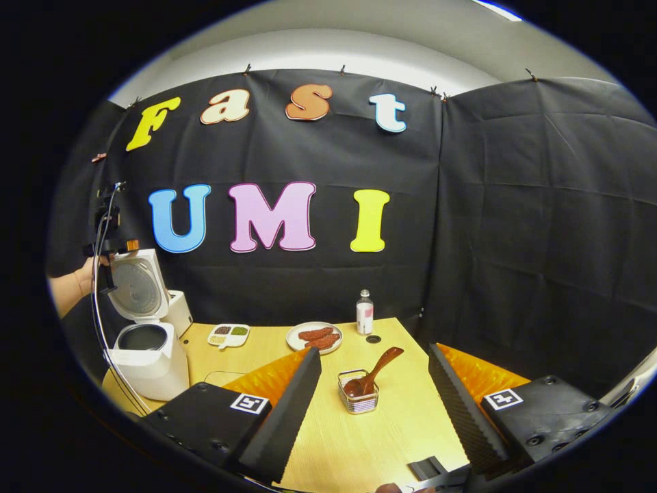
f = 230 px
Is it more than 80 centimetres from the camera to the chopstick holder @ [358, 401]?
no
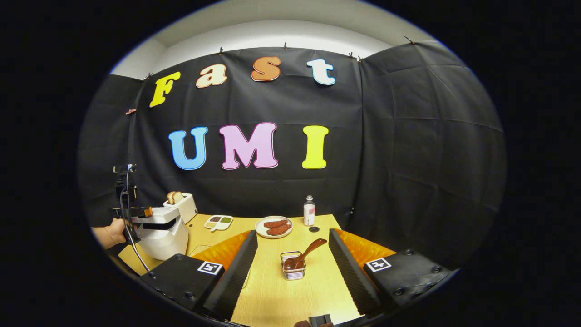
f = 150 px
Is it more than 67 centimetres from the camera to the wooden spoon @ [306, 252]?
no
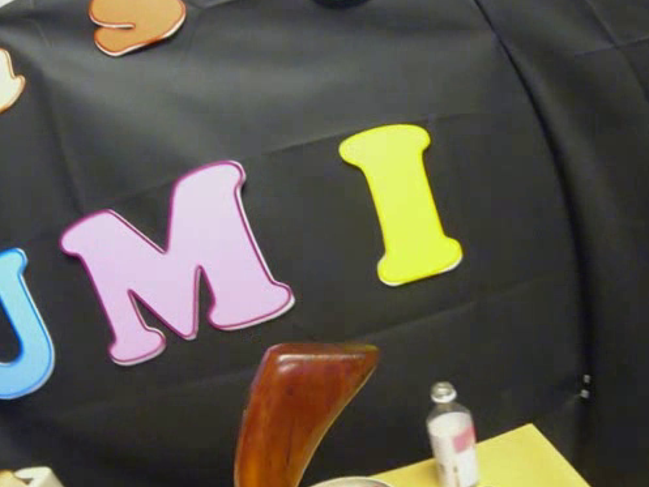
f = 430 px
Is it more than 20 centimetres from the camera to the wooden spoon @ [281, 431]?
no
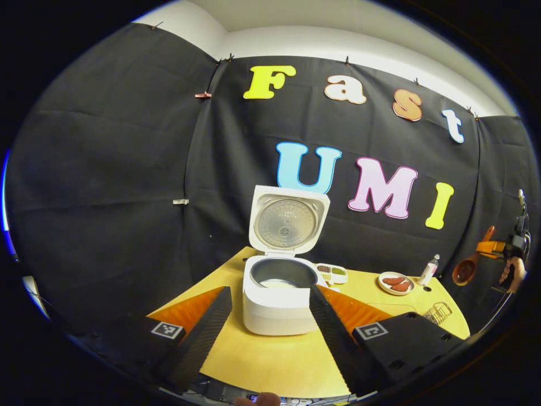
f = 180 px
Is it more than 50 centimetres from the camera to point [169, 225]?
yes
